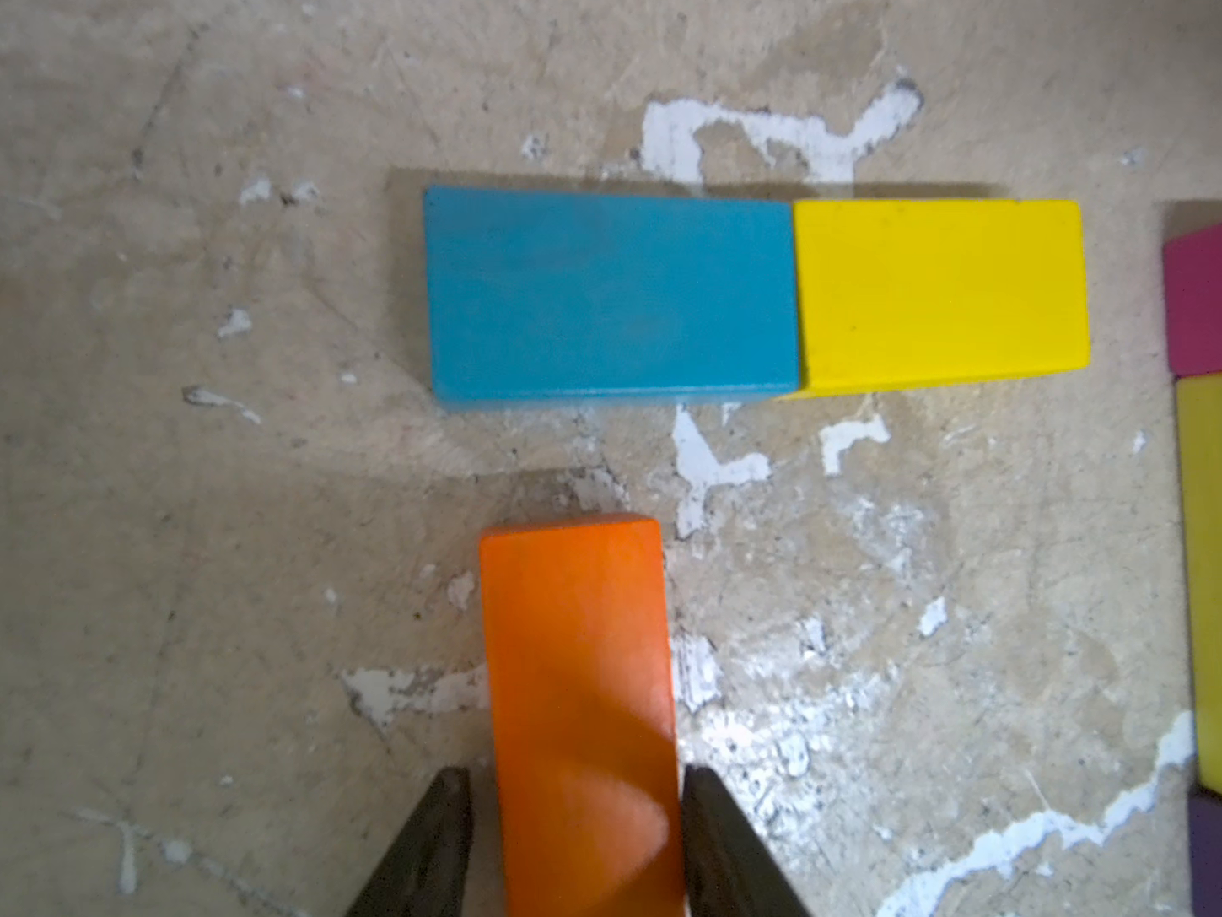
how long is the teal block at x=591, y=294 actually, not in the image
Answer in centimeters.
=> That's around 5.9 centimeters.
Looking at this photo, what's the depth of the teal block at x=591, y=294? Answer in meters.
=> 0.087 meters from the camera.
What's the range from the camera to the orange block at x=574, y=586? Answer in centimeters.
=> Somewhere near 8.2 centimeters.
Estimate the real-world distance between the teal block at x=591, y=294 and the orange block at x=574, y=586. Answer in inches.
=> That's roughly 1.6 inches.
